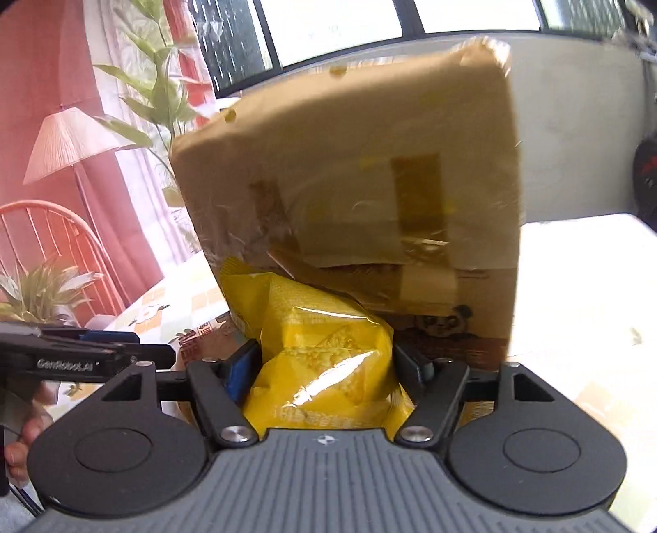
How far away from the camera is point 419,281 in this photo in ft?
0.642

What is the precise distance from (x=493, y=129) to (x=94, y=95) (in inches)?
28.00

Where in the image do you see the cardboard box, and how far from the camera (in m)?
[349,184], 0.183 m

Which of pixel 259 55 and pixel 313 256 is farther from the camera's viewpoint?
pixel 259 55

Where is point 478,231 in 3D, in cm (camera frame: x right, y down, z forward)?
(8.8, -2.3, 16.0)

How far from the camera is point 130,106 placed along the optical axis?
520 mm

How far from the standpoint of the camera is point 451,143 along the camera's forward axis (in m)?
0.142

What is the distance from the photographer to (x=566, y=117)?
1004mm

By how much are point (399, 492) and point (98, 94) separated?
757mm

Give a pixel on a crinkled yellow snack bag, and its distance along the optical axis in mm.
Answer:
(324, 349), 113 mm

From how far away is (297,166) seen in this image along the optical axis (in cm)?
19.2

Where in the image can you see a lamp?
(69,139)

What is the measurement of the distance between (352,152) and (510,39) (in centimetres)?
149.7

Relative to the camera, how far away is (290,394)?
9.6 centimetres

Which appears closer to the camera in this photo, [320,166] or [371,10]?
[320,166]

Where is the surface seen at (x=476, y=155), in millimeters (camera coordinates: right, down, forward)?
(79, -61, 139)

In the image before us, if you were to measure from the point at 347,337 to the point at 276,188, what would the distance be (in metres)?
0.132

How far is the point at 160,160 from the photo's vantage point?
0.621 metres

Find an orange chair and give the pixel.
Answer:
(49, 229)

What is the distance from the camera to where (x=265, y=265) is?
0.847 ft

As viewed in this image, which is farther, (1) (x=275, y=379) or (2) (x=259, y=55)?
(2) (x=259, y=55)
